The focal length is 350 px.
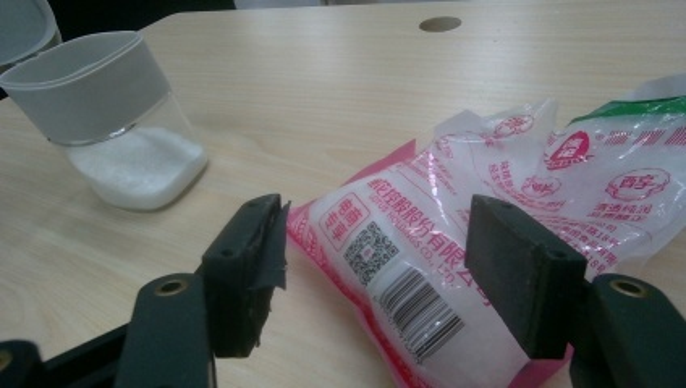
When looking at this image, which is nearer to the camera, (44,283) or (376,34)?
(44,283)

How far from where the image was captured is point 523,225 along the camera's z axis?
8.1cm

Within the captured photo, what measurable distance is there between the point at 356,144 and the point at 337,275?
0.138m

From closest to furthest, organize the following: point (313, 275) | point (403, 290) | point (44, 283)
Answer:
point (403, 290) → point (313, 275) → point (44, 283)

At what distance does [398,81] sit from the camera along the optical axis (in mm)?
337

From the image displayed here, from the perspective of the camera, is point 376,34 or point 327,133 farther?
point 376,34

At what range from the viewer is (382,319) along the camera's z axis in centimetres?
13.3

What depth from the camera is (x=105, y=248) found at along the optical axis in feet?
0.786

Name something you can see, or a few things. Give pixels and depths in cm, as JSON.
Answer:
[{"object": "bag", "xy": [437, 212], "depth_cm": 14.0}, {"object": "jar", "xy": [122, 113], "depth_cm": 21.0}]

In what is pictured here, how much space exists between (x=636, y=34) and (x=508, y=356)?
1.203 feet

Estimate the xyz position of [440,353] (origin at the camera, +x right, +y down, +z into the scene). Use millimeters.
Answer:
(33, 52, 116)

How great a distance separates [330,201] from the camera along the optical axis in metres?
0.179

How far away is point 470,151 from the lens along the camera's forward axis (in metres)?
0.178

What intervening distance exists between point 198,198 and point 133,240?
51 mm

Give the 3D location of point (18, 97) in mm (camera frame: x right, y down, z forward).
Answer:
(-183, -55, 198)

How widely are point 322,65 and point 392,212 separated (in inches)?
11.33

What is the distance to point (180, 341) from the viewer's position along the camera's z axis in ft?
0.171

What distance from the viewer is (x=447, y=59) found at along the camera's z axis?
0.352m
